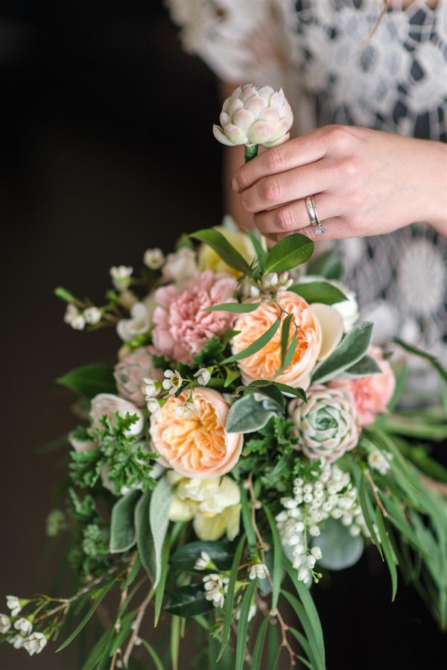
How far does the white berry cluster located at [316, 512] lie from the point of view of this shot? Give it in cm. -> Approx. 46.8cm.
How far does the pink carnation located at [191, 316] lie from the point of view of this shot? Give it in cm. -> Approx. 47.3cm.
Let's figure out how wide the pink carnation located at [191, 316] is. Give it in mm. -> Approx. 59mm.
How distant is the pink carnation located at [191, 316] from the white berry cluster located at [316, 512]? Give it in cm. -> Approx. 13.2cm.
